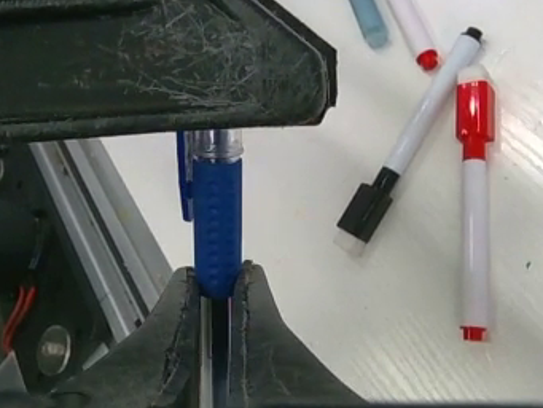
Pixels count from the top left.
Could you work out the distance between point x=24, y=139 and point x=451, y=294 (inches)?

7.3 inches

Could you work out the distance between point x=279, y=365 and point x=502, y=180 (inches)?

7.6 inches

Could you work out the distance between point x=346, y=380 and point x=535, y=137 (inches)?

4.9 inches

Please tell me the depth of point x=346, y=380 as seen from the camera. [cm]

26.7 centimeters

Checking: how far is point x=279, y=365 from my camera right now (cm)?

8.6 centimeters

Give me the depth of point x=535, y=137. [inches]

9.8 inches

